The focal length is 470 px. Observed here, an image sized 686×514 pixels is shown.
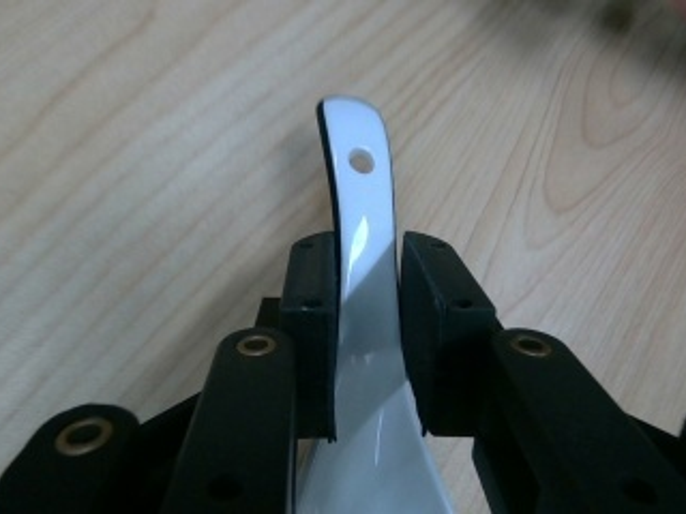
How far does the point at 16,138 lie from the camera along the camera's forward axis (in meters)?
0.116

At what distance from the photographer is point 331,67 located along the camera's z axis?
0.465 feet

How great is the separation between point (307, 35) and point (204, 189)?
0.061 meters

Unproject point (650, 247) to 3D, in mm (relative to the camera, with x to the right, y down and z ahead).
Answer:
(93, -3, 144)

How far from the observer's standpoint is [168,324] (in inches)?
4.32

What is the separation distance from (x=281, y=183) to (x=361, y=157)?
0.106ft

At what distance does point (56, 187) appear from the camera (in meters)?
0.114

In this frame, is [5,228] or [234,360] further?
[5,228]

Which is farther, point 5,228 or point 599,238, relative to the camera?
point 599,238

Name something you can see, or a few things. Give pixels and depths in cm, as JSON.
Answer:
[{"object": "pale wood-grain counter", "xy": [84, 161], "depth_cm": 11.8}, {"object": "white ceramic spoon", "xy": [363, 281], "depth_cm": 9.5}]

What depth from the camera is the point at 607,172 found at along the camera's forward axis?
5.90 inches

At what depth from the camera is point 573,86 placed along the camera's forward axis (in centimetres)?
15.8

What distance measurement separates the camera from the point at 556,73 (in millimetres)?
159

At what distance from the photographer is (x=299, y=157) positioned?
0.130 metres

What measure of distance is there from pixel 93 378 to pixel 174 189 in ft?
0.164

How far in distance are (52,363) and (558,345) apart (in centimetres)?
10.4

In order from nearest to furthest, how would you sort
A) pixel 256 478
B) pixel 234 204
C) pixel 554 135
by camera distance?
pixel 256 478 < pixel 234 204 < pixel 554 135

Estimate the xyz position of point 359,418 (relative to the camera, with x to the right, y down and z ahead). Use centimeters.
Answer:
(0.3, 3.1, 8.9)
